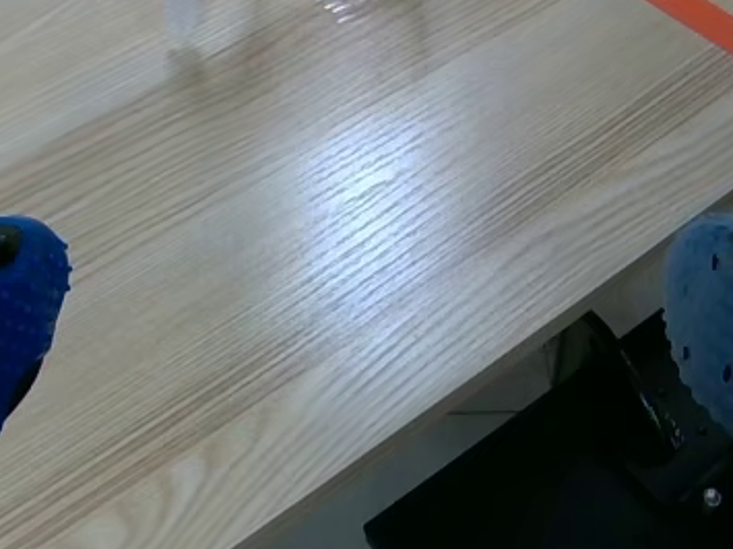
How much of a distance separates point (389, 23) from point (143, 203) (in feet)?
0.476

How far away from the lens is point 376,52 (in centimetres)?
37.1

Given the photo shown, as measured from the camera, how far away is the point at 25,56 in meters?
0.388

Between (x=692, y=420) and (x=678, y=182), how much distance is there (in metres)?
0.221

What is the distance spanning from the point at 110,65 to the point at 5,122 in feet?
0.186

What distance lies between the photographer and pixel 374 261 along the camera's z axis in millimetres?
313

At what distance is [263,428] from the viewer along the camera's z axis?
28.1cm

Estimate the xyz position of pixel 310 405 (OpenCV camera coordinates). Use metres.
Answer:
(-0.020, 0.045, 0.285)

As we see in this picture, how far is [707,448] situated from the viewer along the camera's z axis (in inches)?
19.08

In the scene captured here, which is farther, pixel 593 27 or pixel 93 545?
pixel 593 27

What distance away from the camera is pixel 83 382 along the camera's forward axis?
0.963ft

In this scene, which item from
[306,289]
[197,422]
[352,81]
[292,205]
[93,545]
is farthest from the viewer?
[352,81]

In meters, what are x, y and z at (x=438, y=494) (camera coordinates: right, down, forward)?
(0.043, 0.133, 0.506)

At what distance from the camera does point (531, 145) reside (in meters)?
0.338

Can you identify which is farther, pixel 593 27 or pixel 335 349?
pixel 593 27

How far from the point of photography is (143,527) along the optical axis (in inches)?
10.46

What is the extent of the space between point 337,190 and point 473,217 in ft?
0.184

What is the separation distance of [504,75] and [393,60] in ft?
0.166

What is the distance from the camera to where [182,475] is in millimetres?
274

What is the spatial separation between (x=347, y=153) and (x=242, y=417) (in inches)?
4.78

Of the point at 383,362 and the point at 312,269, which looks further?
the point at 312,269

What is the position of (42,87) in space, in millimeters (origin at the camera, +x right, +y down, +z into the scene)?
(-156, -90, 375)

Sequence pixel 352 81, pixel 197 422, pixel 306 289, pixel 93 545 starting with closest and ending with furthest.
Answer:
pixel 93 545 → pixel 197 422 → pixel 306 289 → pixel 352 81
